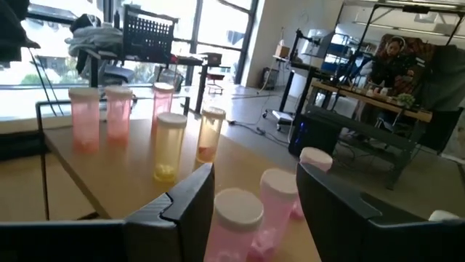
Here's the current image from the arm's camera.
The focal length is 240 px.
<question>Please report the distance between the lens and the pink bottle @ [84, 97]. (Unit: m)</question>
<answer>0.216</answer>
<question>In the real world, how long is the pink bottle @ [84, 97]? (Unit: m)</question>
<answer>0.064</answer>
